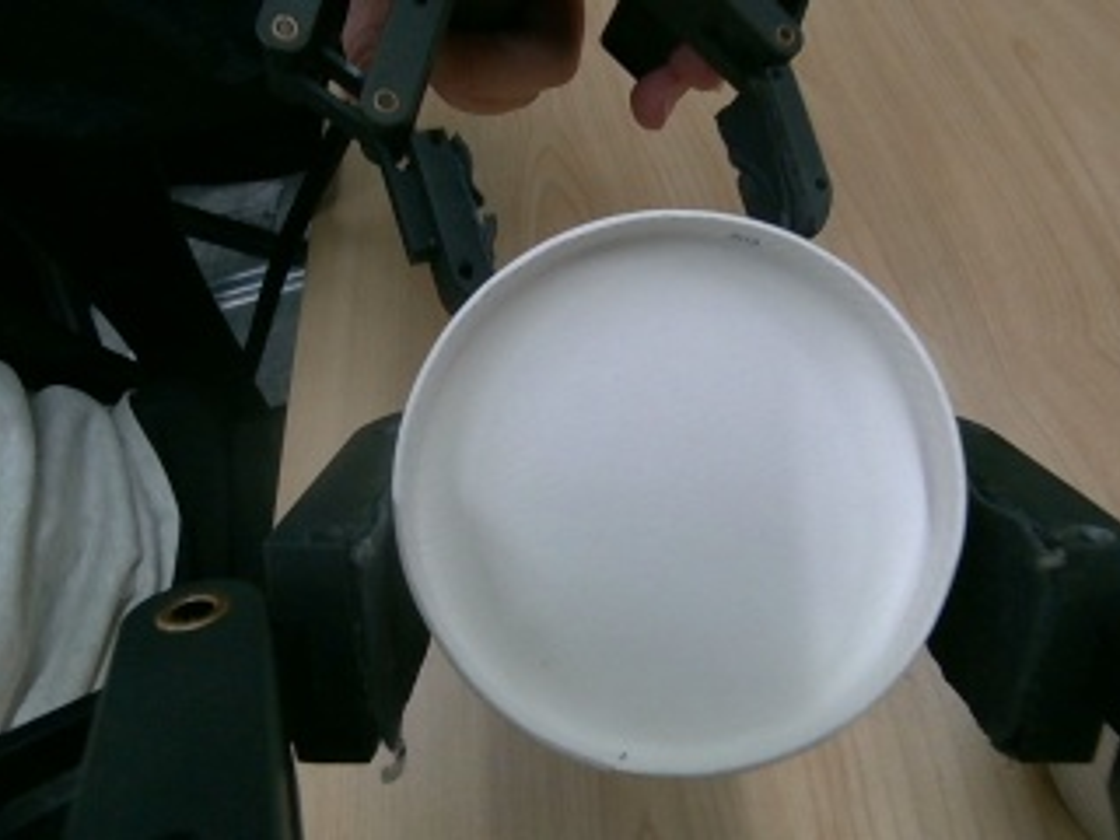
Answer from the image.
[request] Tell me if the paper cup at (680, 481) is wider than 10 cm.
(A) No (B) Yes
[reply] (A) No
